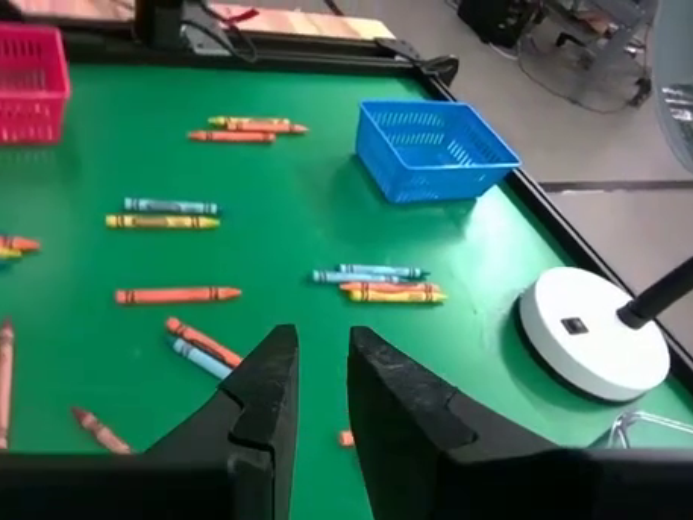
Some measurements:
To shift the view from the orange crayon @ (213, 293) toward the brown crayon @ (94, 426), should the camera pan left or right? left
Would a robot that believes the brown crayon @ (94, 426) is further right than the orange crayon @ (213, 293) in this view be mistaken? yes
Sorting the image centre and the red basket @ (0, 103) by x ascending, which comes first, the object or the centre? the object
